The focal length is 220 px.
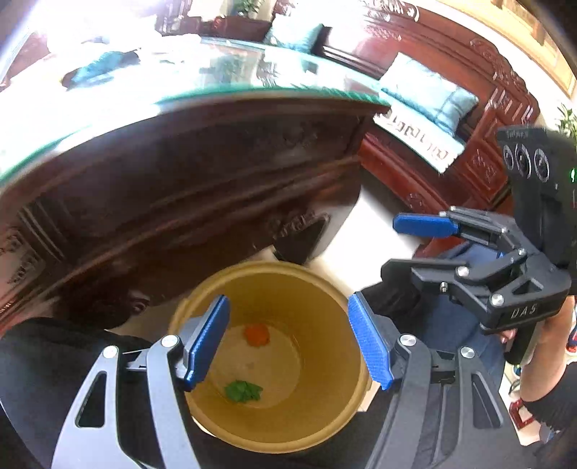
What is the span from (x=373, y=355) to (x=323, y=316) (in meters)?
0.330

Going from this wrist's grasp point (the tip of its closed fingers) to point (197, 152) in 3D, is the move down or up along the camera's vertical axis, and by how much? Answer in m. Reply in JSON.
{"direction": "up", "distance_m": 0.114}

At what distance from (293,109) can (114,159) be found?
0.164m

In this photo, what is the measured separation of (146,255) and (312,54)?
1.720 metres

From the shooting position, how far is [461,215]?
0.508 ft

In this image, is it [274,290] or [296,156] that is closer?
[296,156]

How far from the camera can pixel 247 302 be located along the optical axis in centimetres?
42.2

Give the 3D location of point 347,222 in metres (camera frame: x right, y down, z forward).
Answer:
(0.215, -0.069, 0.811)

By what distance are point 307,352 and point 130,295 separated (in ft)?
1.284

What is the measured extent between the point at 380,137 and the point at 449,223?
2.200ft

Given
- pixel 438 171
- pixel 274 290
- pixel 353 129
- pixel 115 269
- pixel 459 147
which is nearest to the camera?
pixel 115 269

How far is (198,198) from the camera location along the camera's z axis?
0.729 ft

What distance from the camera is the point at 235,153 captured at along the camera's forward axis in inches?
8.20

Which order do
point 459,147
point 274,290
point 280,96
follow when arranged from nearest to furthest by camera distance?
1. point 280,96
2. point 274,290
3. point 459,147

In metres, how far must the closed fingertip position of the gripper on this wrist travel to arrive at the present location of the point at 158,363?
0.086

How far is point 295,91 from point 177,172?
131mm

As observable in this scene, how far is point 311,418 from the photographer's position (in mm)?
273

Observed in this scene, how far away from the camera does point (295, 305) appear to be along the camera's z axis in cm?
43.0

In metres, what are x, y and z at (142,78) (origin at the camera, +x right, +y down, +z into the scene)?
(-0.140, -0.155, 0.131)

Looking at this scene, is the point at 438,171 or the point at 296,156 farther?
the point at 438,171

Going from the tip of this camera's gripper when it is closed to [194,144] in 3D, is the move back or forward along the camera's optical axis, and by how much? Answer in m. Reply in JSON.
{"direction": "forward", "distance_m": 0.033}

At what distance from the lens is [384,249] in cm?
78.1

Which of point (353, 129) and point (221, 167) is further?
point (353, 129)

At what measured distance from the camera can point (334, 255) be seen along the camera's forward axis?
700 millimetres

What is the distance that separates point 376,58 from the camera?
94.4 cm

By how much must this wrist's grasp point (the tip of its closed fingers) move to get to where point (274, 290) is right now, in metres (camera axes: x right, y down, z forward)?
(-0.027, 0.056, 0.267)

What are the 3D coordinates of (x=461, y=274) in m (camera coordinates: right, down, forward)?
(0.092, 0.018, 0.092)
